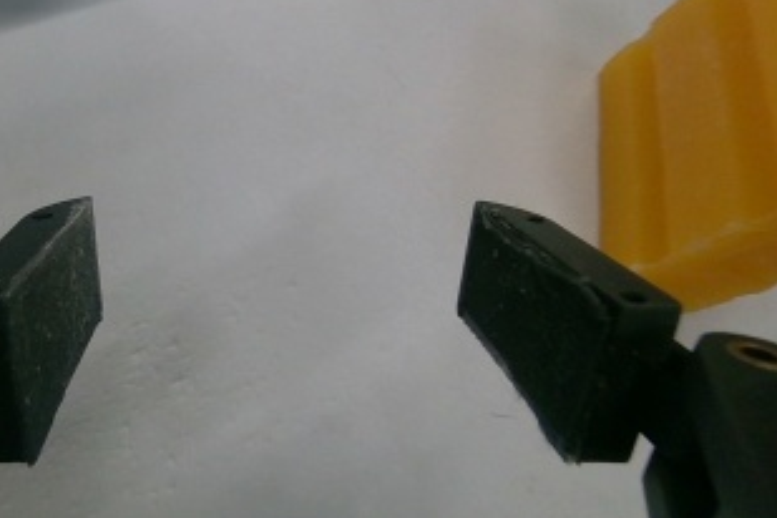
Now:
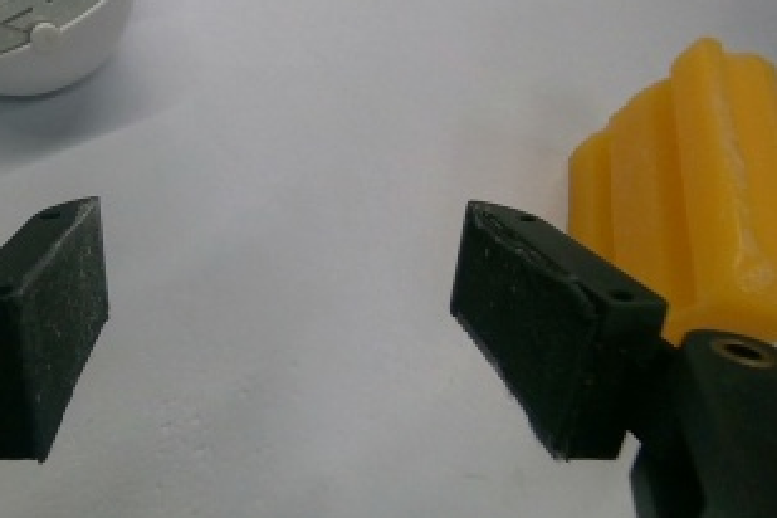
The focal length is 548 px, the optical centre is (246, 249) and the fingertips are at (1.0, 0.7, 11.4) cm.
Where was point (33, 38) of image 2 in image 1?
out of view
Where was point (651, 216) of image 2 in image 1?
[719, 118]
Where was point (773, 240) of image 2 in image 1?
out of view
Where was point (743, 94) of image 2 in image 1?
out of view
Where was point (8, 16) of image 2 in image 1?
out of view
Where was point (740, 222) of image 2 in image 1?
out of view
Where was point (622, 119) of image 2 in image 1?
[670, 20]
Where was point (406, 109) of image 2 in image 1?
[417, 10]
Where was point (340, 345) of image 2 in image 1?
[347, 265]
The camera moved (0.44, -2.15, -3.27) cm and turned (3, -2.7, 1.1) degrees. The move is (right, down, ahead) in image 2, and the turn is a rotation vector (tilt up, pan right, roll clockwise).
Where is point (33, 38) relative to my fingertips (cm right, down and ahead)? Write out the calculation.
Same point in image 1: out of view, so can't triangulate
Depth ≈ 17.6 cm
Right of the camera = (x − centre x) × depth ÷ focal length = (33 − 246) × 17.6 ÷ 548 = -6.8 cm
Down from the camera = (y − centre y) × depth ÷ focal length = (38 − 249) × 17.6 ÷ 548 = -6.8 cm
Offset = (right, down, depth) − fingertips = (-6.8, -6.8, 17.6) − (1.0, 0.7, 11.4) = (-7.8, -7.5, 6.2) cm
Is that point where the fingertips would close? no
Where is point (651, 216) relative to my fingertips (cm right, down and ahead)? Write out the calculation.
Same point in image 1: (719, 118)
Lens distortion: small
With the camera's turn undone = (719, 118) rotated by (-3, 2.7, -1.1) degrees = (757, 133)
Shift in x = 757 − 651 = 106 px
Pixels from centre = 757 − 246 = 511 px
Depth = (focal length × move right − pixels from centre × move ahead) ÷ shift = (548 × 0.44 − 511 × (-3.27)) ÷ 106 = (241.12 − (-1670.97)) ÷ 106 = 1912.09 ÷ 106 = 18.0 cm
Right of the camera ≈ 13.5 cm
Down from the camera ≈ -1.1 cm
Offset = (right, down, depth) − fingertips = (13.5, -1.1, 18.0) − (1.0, 0.7, 11.4) = (12.5, -1.8, 6.6) cm
Is that point where the fingertips would close? no
